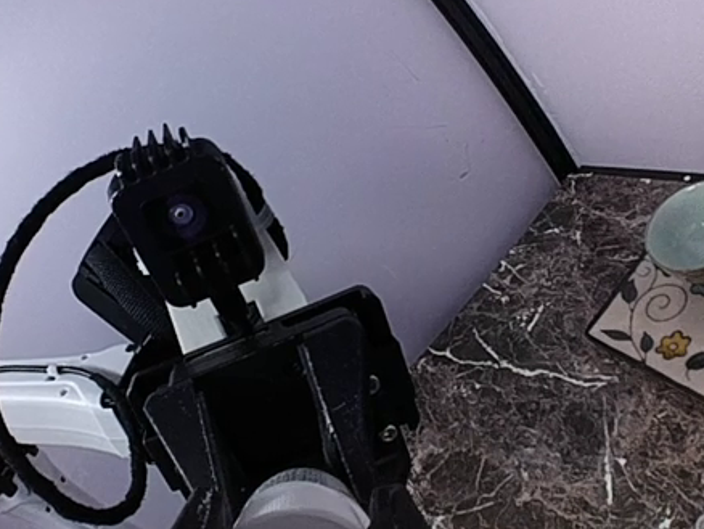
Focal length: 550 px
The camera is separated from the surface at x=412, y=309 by 0.791 meters.
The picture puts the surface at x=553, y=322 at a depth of 0.618 meters.
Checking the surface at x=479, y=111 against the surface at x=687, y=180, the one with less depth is the surface at x=687, y=180.
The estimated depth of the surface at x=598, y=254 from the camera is 0.640 meters.
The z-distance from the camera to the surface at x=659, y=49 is 0.522 meters.
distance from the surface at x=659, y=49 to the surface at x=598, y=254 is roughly 0.257 meters
